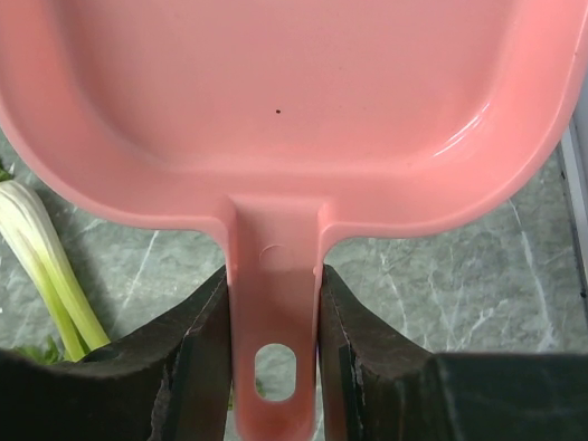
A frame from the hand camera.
Between the spot at (43, 262) and the spot at (528, 18), which is at greater depth? The spot at (43, 262)
distance camera the spot at (202, 9) Approximately 11.9 centimetres
how far between the spot at (207, 35) and the spot at (236, 39) Approximately 0.8 centimetres
